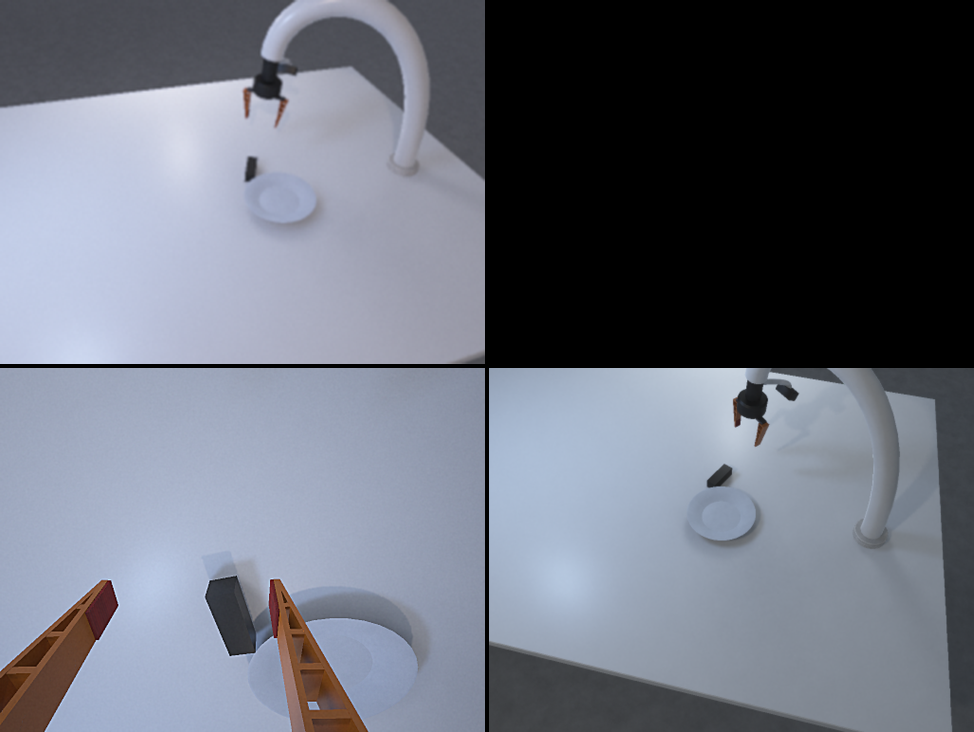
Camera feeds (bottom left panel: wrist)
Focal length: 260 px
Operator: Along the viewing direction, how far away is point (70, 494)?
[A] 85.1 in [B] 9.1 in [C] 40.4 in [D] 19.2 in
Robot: [B] 9.1 in
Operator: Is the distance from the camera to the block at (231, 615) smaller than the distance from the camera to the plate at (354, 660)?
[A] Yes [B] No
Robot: [A] Yes
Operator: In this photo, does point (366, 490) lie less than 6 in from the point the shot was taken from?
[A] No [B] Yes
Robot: [A] No
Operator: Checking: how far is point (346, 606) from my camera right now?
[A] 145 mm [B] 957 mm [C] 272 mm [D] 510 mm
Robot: [C] 272 mm
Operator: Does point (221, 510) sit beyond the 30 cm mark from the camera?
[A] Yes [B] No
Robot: [B] No
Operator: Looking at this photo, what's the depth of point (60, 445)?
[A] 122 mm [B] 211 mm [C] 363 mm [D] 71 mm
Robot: [B] 211 mm
